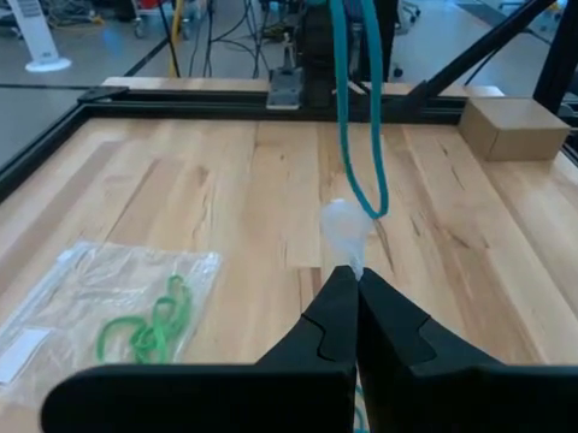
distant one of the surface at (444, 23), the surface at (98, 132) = surface at (444, 23)
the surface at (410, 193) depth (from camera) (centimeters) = 46.9
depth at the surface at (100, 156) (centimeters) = 54.6
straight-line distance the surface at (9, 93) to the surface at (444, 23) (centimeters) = 404.1
